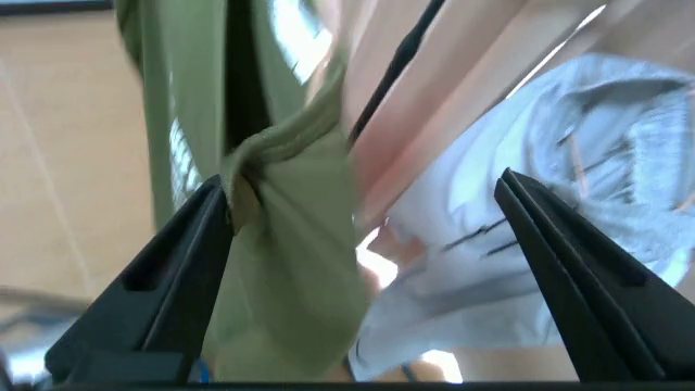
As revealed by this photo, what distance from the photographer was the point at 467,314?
491 millimetres

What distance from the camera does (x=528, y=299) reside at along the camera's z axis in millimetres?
400

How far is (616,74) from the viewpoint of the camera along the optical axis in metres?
0.360

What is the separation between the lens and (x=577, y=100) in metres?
0.388

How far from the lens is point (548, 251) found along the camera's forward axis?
0.113 metres

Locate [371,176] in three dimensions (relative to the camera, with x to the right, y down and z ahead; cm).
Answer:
(8.5, -6.2, 112.3)

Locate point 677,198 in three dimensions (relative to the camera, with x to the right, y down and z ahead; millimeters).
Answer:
(301, 2, 314)

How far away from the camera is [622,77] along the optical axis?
0.351 metres

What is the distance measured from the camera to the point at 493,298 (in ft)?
1.479

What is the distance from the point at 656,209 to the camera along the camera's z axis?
1.027ft

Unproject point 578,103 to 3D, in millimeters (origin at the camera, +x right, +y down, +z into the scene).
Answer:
(259, -103, 387)

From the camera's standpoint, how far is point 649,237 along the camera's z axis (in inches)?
12.09
